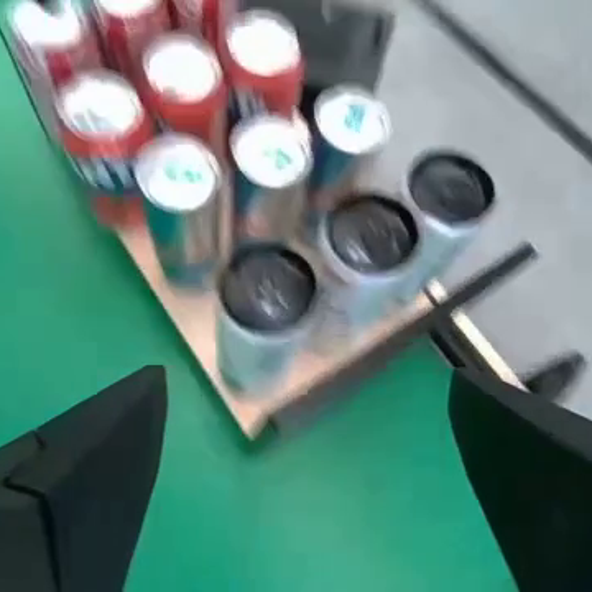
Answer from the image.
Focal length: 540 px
I want to know how far the red canned beverage @ 107,122 is from the blue-tabbed can @ 176,166. No need to be exact. Spell it out.
Seven centimetres.
the blue-tabbed can @ 176,166, width
No need to be exact. Spell it out.
Five centimetres.
Let me know the depth of the black-topped can @ 267,280. No need to be exact. Spell it out.
Twenty-eight centimetres.
Could you estimate how far the blue-tabbed can @ 176,166 is from the camera? No need to be exact. Spell it out.
Thirty-four centimetres.
